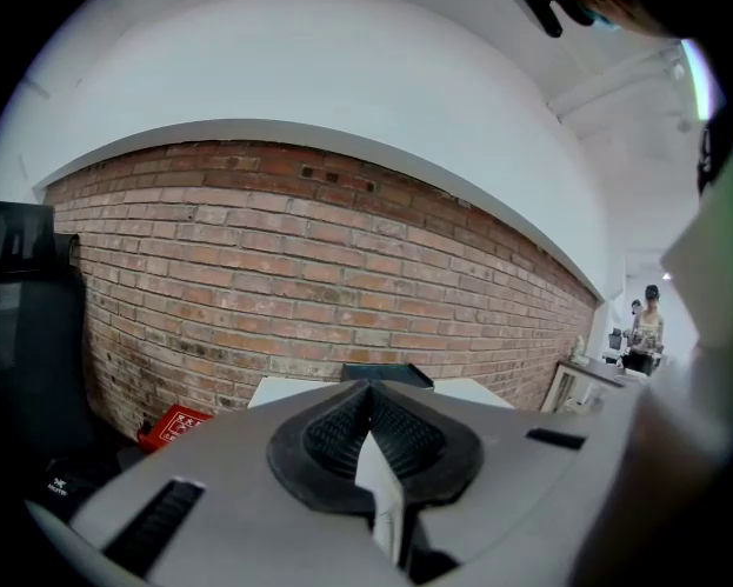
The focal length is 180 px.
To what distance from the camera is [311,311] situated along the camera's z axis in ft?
1.648

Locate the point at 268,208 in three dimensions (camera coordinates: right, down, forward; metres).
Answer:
(-0.281, -0.244, 0.446)

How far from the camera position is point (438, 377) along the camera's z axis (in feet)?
2.081

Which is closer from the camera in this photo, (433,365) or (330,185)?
(330,185)

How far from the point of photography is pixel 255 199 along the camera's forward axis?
17.06 inches

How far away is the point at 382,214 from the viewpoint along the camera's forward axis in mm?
525

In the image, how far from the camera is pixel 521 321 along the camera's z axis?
2.438ft

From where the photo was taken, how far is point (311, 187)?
1.532 feet

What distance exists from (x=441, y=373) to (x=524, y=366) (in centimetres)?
66.6

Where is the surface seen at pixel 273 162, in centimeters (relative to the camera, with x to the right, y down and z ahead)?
(-28.2, -39.6, 43.0)

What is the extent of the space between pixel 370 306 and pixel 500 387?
0.880 meters

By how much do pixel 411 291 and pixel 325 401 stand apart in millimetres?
522

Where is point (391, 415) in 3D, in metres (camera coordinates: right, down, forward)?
(0.013, 0.066, 0.084)

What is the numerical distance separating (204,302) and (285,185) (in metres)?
0.426

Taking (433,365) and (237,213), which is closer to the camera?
(237,213)

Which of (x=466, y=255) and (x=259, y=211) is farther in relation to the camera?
(x=466, y=255)

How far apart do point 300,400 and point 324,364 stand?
19.14 inches

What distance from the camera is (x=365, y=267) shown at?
528mm

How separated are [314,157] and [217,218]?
34.7 centimetres

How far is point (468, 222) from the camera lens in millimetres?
604

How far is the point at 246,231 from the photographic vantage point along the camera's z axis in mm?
438
